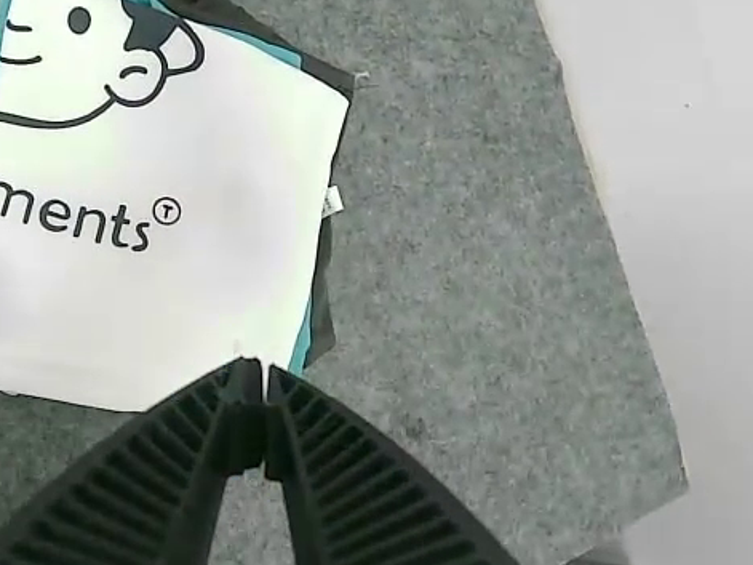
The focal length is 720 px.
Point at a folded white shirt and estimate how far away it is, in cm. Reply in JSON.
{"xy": [151, 245], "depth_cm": 29.8}
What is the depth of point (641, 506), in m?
0.450
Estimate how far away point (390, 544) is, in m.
0.088
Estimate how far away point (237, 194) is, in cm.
30.9
